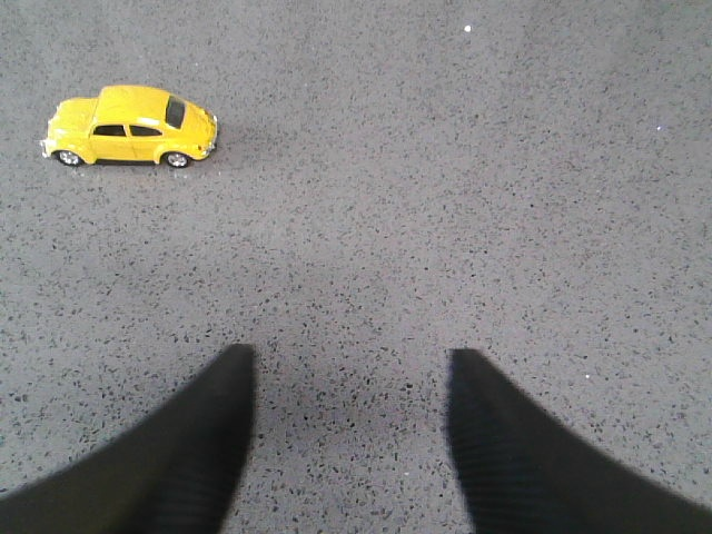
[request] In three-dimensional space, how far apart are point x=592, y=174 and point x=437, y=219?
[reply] about 12.0 cm
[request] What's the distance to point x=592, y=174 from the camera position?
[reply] about 38.5 cm
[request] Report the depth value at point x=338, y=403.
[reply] about 28.7 cm
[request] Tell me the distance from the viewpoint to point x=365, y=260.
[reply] about 33.6 cm
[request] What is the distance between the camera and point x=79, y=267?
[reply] about 32.4 cm
